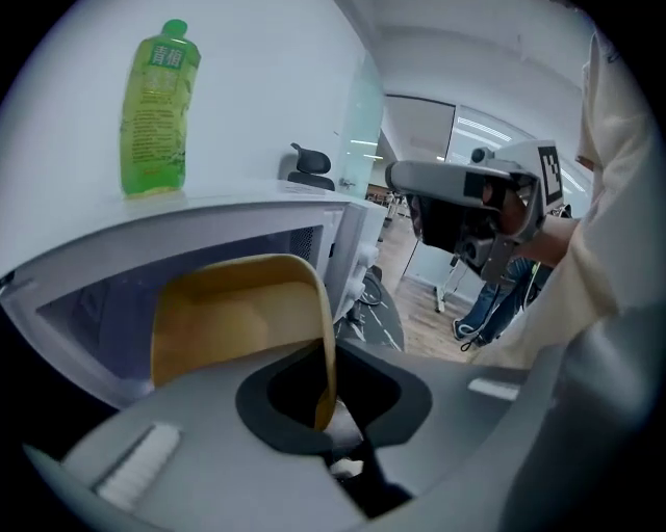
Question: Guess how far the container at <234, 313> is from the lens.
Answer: 14.1 cm

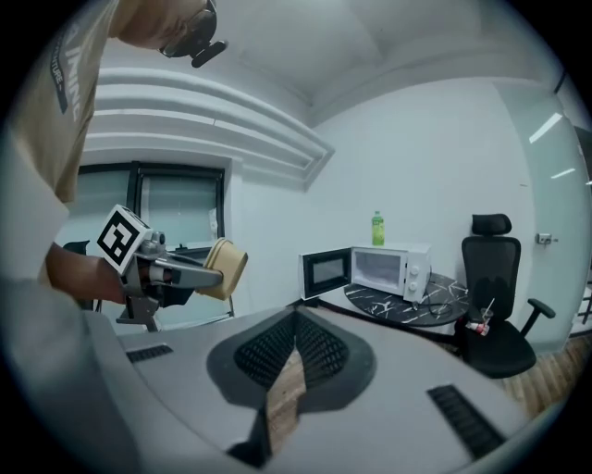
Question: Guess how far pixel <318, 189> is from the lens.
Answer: 172.3 cm

